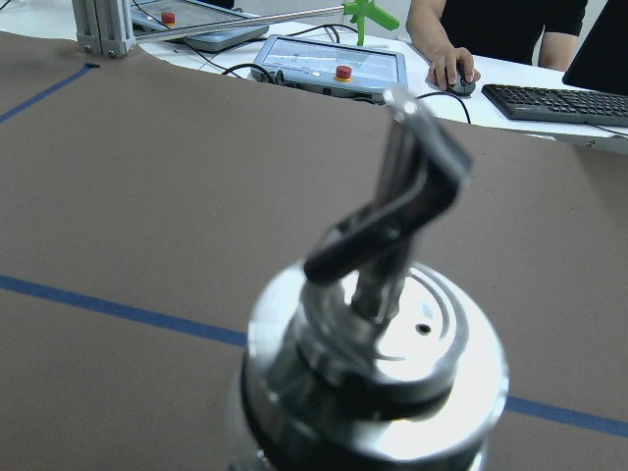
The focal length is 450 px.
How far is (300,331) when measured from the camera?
0.280 ft

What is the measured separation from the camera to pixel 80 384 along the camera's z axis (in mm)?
248

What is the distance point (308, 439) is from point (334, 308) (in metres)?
0.023

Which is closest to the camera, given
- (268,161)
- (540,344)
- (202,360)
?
(202,360)

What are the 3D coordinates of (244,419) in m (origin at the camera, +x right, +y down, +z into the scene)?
(-0.014, 0.037, 0.091)

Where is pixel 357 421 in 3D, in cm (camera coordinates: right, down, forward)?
(0.7, 3.3, 7.9)

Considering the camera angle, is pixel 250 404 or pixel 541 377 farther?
pixel 541 377

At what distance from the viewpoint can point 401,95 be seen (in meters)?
0.066

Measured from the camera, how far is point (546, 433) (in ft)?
0.854

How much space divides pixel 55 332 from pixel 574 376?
1.071ft

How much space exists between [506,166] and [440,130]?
1.597ft

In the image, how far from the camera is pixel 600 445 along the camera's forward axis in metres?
0.258

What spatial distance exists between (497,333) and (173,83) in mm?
467

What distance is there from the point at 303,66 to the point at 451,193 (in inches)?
34.15

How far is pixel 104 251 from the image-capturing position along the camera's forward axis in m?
0.327

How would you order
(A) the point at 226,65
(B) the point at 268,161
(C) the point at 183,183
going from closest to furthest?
1. (C) the point at 183,183
2. (B) the point at 268,161
3. (A) the point at 226,65

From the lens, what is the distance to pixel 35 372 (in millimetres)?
249

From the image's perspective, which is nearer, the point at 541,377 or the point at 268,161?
the point at 541,377

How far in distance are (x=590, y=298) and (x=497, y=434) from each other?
16.2 cm

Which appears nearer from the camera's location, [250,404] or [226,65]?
[250,404]

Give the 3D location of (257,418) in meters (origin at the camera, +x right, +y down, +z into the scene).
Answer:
(-0.011, 0.036, 0.087)

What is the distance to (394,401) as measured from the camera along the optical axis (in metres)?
0.079

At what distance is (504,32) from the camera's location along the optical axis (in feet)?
4.091
